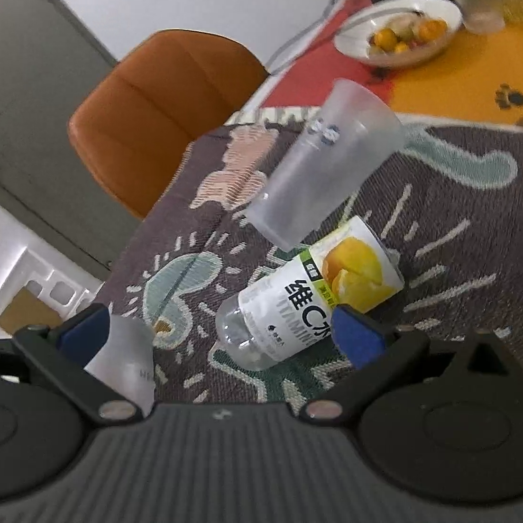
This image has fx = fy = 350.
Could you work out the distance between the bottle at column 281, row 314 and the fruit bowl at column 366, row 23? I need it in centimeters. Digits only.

47.6

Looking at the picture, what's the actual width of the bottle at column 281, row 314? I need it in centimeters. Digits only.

5.6

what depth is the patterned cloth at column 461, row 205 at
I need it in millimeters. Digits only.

238

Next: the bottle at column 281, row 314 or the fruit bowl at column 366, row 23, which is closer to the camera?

bottle

